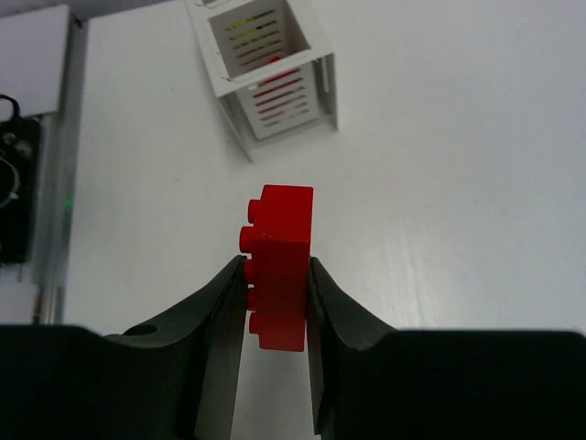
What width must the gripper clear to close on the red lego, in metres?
0.022 metres

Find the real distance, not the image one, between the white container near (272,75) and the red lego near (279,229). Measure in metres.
0.225 metres

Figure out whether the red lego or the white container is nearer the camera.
the red lego

